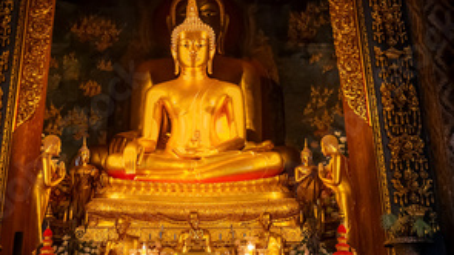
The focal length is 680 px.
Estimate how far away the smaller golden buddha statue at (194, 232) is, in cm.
515.2
